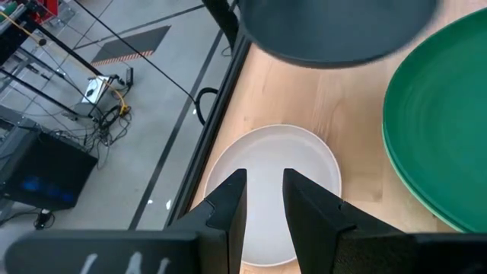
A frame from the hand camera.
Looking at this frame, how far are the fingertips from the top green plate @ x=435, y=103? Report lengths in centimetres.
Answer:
26.0 centimetres
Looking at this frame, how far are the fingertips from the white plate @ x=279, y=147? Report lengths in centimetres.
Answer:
25.2 centimetres
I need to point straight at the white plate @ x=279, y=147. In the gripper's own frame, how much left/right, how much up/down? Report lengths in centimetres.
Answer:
3.8 centimetres right; 7.8 centimetres down
